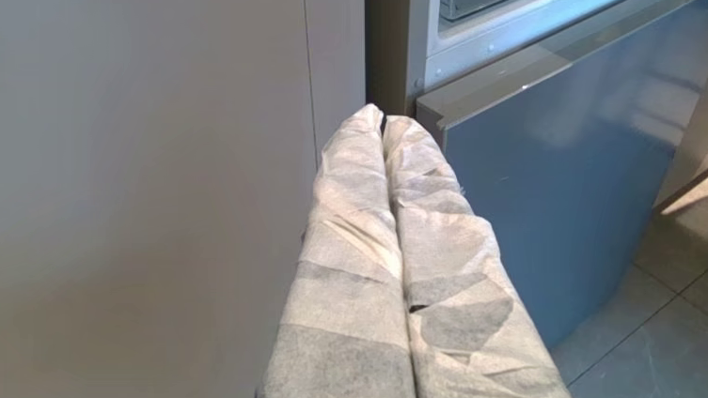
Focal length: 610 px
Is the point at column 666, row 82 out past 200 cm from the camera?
No.
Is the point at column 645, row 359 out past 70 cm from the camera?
Yes.
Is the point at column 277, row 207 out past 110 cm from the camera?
No.
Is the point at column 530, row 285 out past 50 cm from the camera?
Yes.
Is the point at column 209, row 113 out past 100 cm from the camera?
No.
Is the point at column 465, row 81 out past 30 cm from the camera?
Yes.
